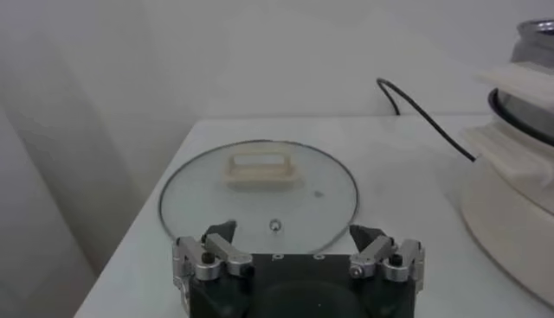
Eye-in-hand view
Seen from the camera, the lid at column 258, row 186 lies at a depth of 418 mm.
The actual distance between the spot at column 214, row 221 and the lid at column 258, row 186 is close to 87 mm.
Of the pair the spot at column 86, row 245 and the spot at column 405, row 155, the one farther out is the spot at column 86, row 245.
The depth gap between the spot at column 167, row 249 and the farther spot at column 235, row 155 is 66 mm.
From where the picture was taken, the spot at column 244, row 220 is about 362 mm away.
Straight-line distance, the spot at column 244, row 220 to the spot at column 235, row 155: 93 mm.
From the viewpoint of this photo, the spot at column 214, row 221 is 360 mm away.
